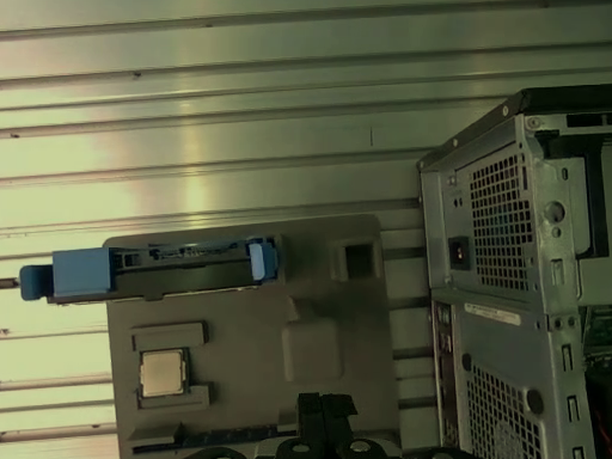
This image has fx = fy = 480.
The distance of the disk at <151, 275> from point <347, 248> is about one hundred sixty-two millimetres.
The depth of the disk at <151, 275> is two hundred nineteen millimetres.
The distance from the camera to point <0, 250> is three hundred sixty-seven millimetres.
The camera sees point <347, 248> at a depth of three hundred forty-five millimetres.
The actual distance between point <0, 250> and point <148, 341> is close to one hundred forty-two millimetres.
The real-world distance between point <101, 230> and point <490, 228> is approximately two hundred eighty-seven millimetres.
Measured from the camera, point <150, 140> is three hundred seventy-seven millimetres away.
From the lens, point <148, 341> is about three hundred fifty-three millimetres away.
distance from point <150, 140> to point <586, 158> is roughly three hundred one millimetres
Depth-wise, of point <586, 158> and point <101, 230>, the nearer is point <586, 158>.
